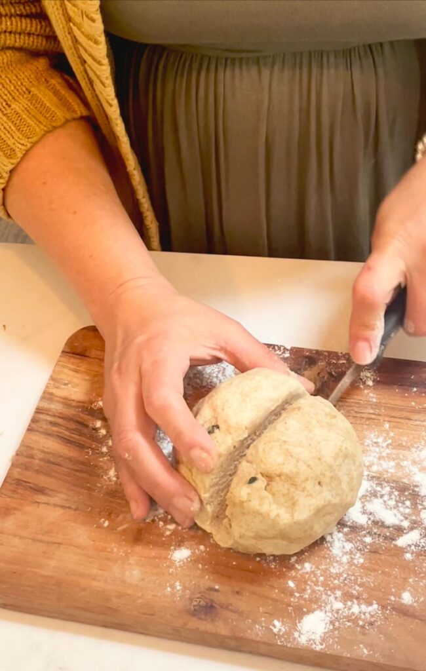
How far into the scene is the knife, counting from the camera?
roughly 68.4 cm
